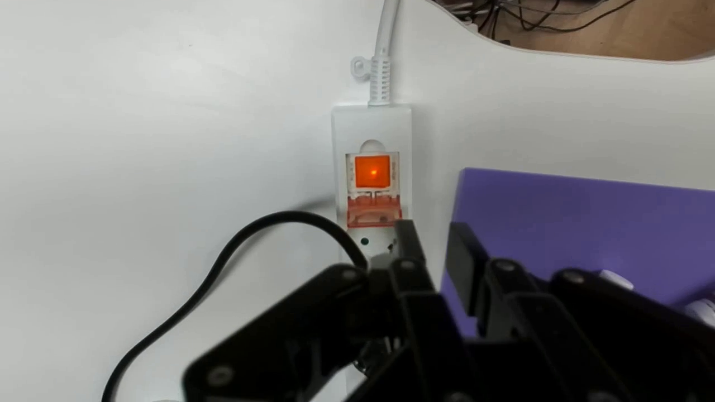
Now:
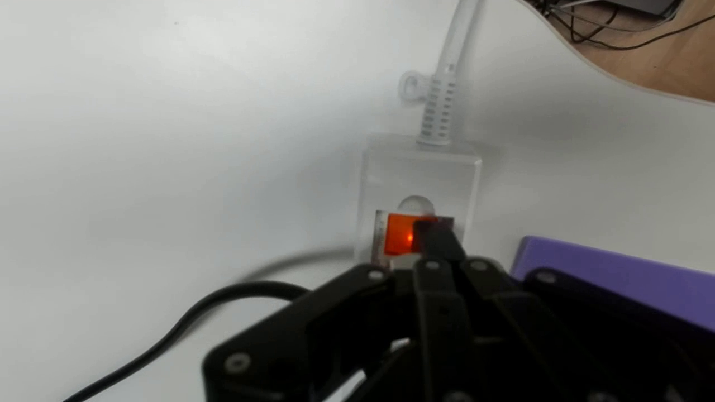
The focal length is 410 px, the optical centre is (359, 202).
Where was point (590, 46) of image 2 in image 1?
[540, 31]
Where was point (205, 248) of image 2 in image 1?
[225, 209]
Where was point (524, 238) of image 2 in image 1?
[463, 169]
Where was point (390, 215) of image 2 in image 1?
[356, 158]
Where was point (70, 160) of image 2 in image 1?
[118, 153]
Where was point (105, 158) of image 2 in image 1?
[145, 148]
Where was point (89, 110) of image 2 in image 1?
[131, 114]
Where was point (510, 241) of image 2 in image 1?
[450, 174]
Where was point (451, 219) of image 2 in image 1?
[398, 153]
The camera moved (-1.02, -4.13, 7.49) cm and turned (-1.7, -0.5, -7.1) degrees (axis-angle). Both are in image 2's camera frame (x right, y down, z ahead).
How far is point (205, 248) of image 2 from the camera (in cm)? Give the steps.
Same point in image 1: (225, 209)
Lens distortion: small
Corrected for the turn = (225, 209) rotated by (1.7, 0.5, 7.1) degrees = (230, 181)
Disparity in y = 181 - 248 = -67 px
Pixels from centre = 181 - 202 = -21 px
Depth = (focal length * move down - pixels from centre * move ahead) / disparity = (410 * (-4.13) - (-21) * 7.49) / (-67) = (-1693.3 - (-157.29)) / (-67) = -1536.01 / (-67) = 22.9 cm
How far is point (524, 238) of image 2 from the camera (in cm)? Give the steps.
Same point in image 1: (463, 169)
Lens distortion: small
Corrected for the turn = (463, 169) rotated by (1.7, 0.5, 7.1) degrees = (471, 170)
Disparity in y = 170 - 238 = -68 px
Pixels from centre = 170 - 202 = -32 px
Depth = (focal length * move down - pixels from centre * move ahead) / disparity = (410 * (-4.13) - (-32) * 7.49) / (-68) = (-1693.3 - (-239.68)) / (-68) = -1453.62 / (-68) = 21.4 cm
